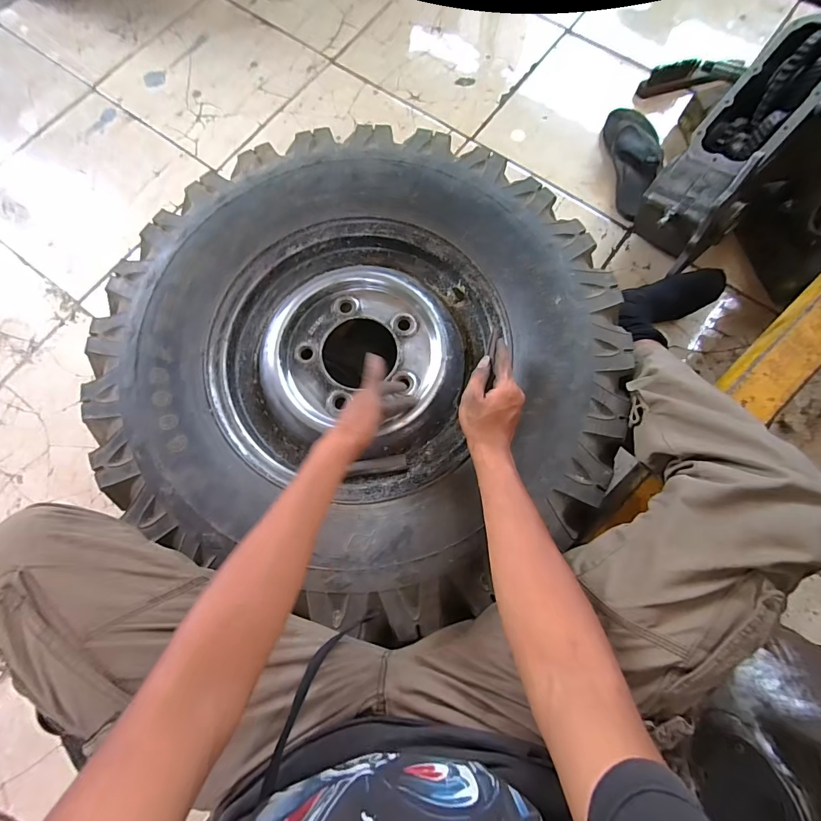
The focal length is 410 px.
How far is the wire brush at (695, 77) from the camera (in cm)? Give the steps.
Opposite edges: (636, 88), (747, 67)
Actual span across the line of sight ≈ 21.9 cm
Apparent span = √((747 − 636)² + (88 − 67)²) = 113 px
Depth = focal length × actual span ÷ apparent span = 410 × 21.9 ÷ 113 = 79.5 cm
